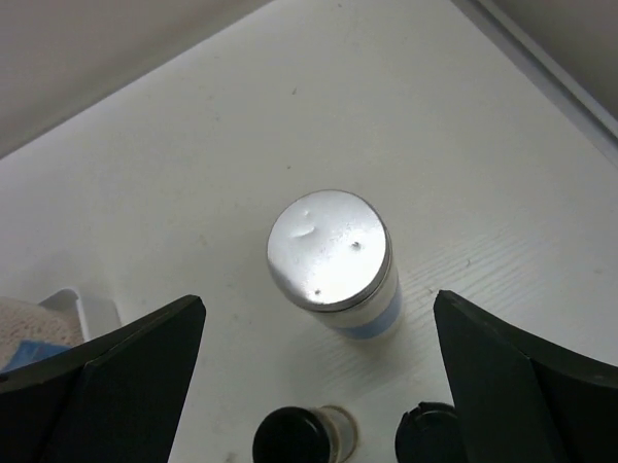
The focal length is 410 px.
Is the separation between the cylindrical silver-capped bottle at 332,257 and the tool tip below 0.09m?
[A] Yes
[B] No
-> A
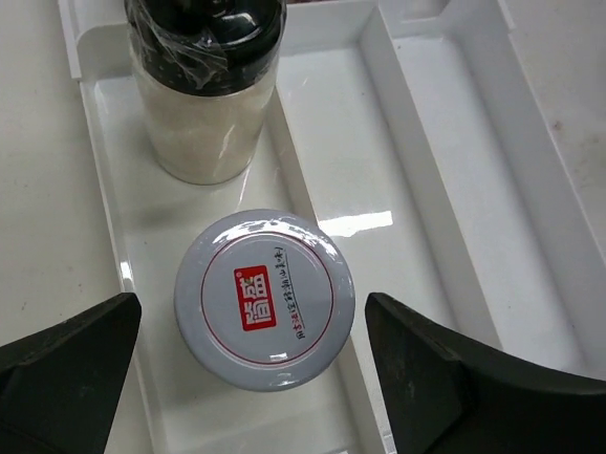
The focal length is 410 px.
Is the separation between the glossy divided tray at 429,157 and the tool tip below 0.2m?
[A] Yes
[B] No
-> A
